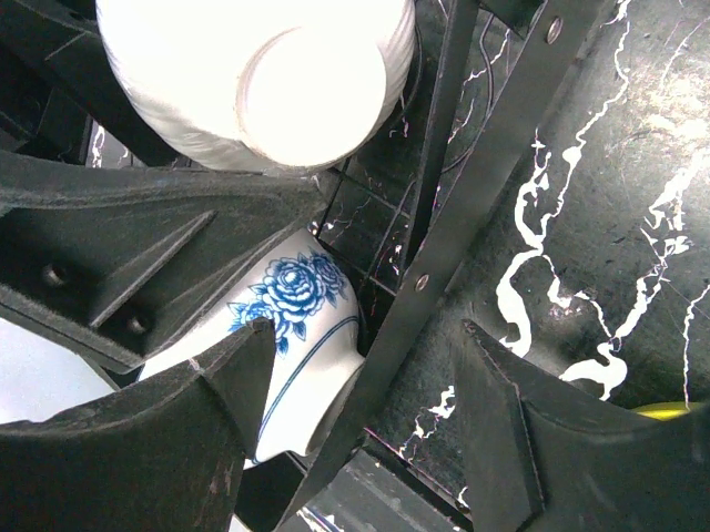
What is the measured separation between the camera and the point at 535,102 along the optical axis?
16.7 centimetres

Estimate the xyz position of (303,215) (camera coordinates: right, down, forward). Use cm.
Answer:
(-1.7, -1.6, 15.9)

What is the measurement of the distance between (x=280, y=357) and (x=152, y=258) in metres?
0.057

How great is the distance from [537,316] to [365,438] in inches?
5.00

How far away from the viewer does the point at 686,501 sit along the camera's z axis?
3.9cm

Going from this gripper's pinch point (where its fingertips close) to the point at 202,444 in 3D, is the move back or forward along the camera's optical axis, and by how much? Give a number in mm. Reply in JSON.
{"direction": "back", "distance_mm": 59}

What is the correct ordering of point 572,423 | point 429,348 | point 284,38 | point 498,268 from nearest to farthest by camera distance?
point 572,423, point 284,38, point 498,268, point 429,348

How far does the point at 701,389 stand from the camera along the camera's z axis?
17.6cm

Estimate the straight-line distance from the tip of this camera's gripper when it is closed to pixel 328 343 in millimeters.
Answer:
45

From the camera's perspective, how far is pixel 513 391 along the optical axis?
8.4 cm

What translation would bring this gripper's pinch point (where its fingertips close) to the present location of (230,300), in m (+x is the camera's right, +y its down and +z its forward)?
(-0.046, -0.007, 0.026)

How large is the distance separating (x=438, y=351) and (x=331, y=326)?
73 mm

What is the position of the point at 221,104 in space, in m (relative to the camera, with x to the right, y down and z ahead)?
(-0.042, -0.051, 0.154)

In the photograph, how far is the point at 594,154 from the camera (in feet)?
0.621

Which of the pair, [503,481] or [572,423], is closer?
[572,423]

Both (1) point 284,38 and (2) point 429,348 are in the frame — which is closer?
(1) point 284,38

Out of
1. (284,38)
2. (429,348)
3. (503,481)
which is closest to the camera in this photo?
(503,481)

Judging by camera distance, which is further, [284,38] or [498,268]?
[498,268]

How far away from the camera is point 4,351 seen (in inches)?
21.46

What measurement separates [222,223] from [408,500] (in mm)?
197

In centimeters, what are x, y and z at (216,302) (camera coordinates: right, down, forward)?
(-4.9, 1.3, 17.4)

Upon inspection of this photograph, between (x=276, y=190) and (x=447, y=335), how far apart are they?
126mm

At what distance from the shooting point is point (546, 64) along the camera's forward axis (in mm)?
155

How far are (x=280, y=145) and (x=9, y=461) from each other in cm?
12.8

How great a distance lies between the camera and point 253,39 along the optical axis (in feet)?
0.461

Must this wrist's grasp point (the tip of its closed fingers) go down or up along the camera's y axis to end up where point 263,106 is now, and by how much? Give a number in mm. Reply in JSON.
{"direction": "up", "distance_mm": 69}

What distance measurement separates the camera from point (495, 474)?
0.296ft
